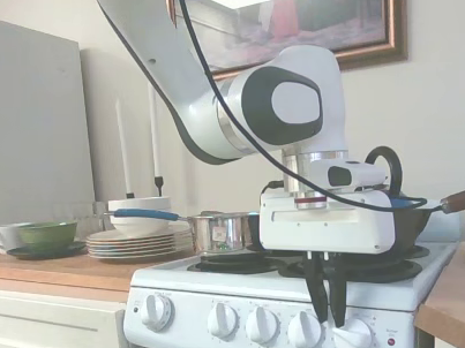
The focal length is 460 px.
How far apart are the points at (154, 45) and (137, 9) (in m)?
0.047
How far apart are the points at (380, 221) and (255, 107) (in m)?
0.190
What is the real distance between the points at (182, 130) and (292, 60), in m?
0.158
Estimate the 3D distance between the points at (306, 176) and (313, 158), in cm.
2.4
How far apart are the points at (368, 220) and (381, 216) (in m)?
0.016
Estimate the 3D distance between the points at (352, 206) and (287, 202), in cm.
10.0
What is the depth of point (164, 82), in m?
0.535
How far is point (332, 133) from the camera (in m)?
0.556
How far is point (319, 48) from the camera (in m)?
0.545
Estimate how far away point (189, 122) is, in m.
0.553
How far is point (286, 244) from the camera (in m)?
0.624
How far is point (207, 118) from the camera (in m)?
0.527
